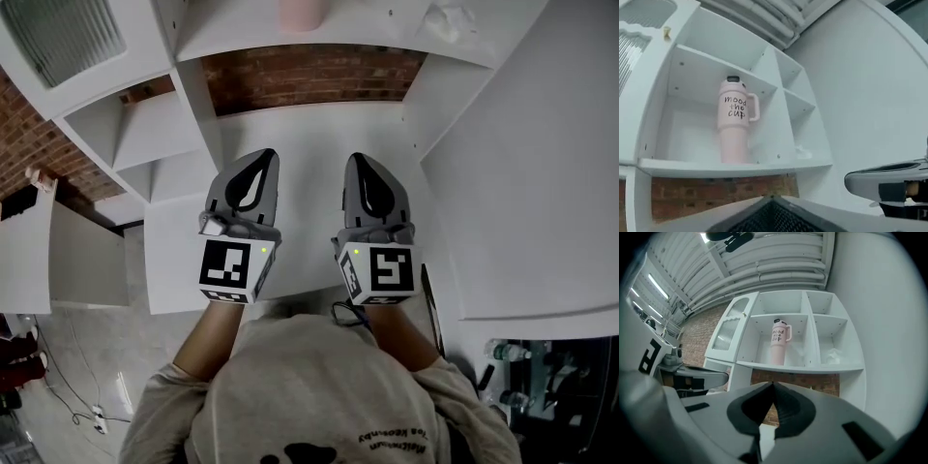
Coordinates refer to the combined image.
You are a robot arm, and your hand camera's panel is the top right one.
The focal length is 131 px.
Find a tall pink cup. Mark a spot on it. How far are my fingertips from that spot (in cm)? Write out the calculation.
Where the fingertips would meet: at (777, 193), depth ≈ 11.0 cm
Tall pink cup: at (732, 121), depth ≈ 33.0 cm
Ahead = object depth - fingertip depth = 33.0 - 11.0 = 22.0 cm
Right of the fingertips ≈ -10.1 cm
Down from the fingertips ≈ -8.2 cm
Distance = √(ahead² + right² + down²) = √(22.0² + (-10.1)² + (-8.2)²) = 25.6 cm
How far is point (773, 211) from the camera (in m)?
0.10
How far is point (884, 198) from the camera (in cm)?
9.8
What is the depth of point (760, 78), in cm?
45.5
